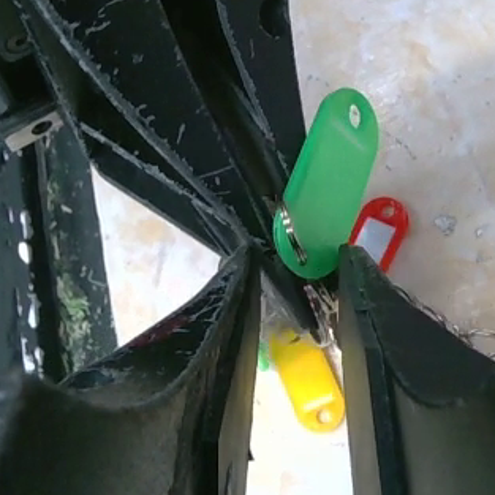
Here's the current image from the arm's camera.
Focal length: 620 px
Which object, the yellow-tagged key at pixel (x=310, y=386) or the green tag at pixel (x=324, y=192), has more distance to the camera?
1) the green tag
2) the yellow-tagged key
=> 2
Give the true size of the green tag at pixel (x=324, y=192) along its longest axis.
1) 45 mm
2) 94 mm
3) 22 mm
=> 1
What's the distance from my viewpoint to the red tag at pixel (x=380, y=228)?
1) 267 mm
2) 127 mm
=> 1
